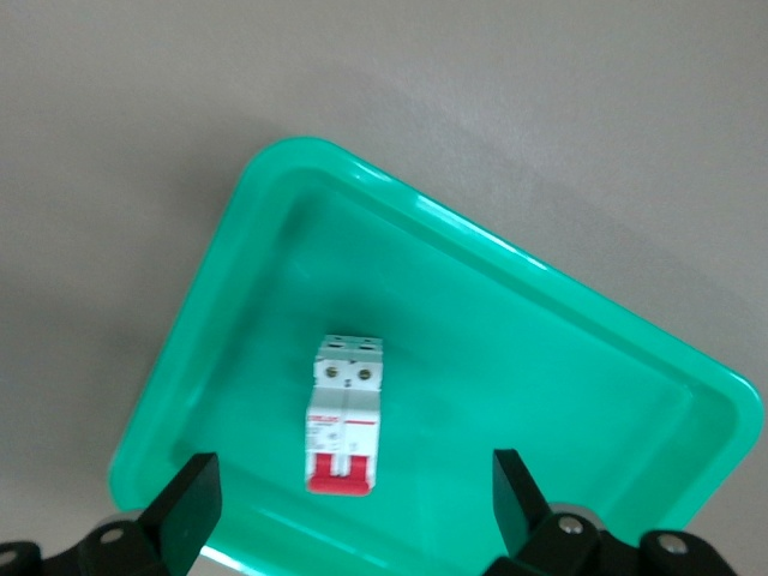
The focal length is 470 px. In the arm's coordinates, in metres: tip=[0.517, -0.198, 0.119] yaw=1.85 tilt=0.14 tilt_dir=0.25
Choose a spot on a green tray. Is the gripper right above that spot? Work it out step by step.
Green tray: pixel (540, 361)
Spot straight below the gripper: (365, 357)
Offset right in the picture ≈ 0.107 m
Offset up in the picture ≈ -0.018 m
Picture right, in the arm's axes = (cos(yaw), sin(yaw)) = (cos(1.85), sin(1.85)) = (-0.276, 0.961)
Picture up, in the arm's axes = (-sin(yaw), cos(yaw)) = (-0.961, -0.276)
Move = offset right * picture right + offset up * picture up = 0.107 * (-0.276, 0.961) + (-0.018) * (-0.961, -0.276) = (-0.012, 0.108) m
New position = tip + move = (0.517, -0.198) + (-0.012, 0.108) = (0.505, -0.090) m
Length of the move = sqrt((-0.012)^2 + 0.108^2) = 0.109 m
Lined up (within 0.02 m)? 0.109 >= 0.02, so no
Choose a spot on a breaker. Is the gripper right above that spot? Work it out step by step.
Breaker: pixel (345, 414)
Spot straight below the gripper: (365, 357)
Offset right in the picture ≈ -0.010 m
Offset up in the picture ≈ -0.020 m
Picture right, in the arm's axes = (cos(yaw), sin(yaw)) = (cos(1.85), sin(1.85)) = (-0.276, 0.961)
Picture up, in the arm's axes = (-sin(yaw), cos(yaw)) = (-0.961, -0.276)
Move = offset right * picture right + offset up * picture up = -0.010 * (-0.276, 0.961) + (-0.020) * (-0.961, -0.276) = (0.022, -0.004) m
New position = tip + move = (0.517, -0.198) + (0.022, -0.004) = (0.539, -0.202) m
Length of the move = sqrt(0.022^2 + (-0.004)^2) = 0.022 m
Lined up (within 0.02 m)? 0.022 >= 0.02, so no
